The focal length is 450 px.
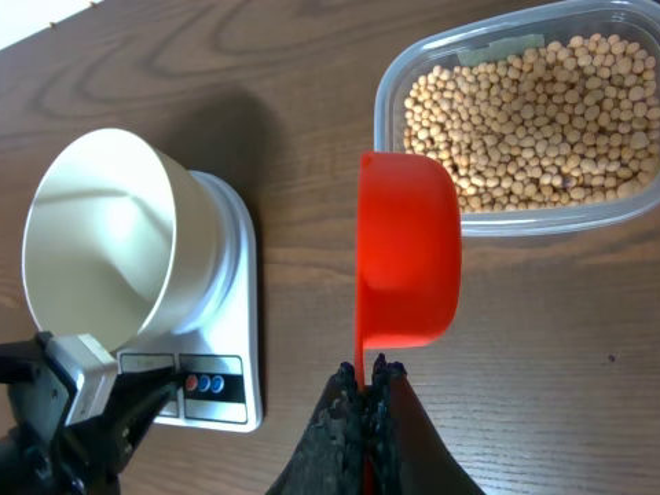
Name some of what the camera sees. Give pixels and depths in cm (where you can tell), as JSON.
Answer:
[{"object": "scale", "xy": [233, 349], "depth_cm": 36.1}, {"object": "bowl", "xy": [103, 226], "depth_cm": 40.4}, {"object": "red scoop", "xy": [407, 248]}]

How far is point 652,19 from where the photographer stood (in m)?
0.208

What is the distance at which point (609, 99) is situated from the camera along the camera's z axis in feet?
0.735

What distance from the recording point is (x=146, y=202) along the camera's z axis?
0.396 m

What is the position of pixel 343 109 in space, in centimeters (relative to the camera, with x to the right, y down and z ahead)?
(1.1, -11.2, 36.3)

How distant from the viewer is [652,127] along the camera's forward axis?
0.697 ft

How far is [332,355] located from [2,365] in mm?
207

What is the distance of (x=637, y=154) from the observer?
0.218 meters

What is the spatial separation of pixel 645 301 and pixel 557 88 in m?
0.135

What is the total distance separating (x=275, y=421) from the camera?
1.182ft

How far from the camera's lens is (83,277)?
383 millimetres

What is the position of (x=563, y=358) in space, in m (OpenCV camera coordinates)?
(0.145, 0.069, 0.269)

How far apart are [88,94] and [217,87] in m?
0.194

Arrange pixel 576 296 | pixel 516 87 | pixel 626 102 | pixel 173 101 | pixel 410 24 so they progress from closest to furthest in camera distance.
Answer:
1. pixel 626 102
2. pixel 516 87
3. pixel 576 296
4. pixel 410 24
5. pixel 173 101

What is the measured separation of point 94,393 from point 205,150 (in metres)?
0.236

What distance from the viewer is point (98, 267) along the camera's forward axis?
39.5 cm

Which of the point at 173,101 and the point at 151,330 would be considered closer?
the point at 151,330

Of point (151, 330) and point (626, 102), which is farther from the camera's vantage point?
point (151, 330)
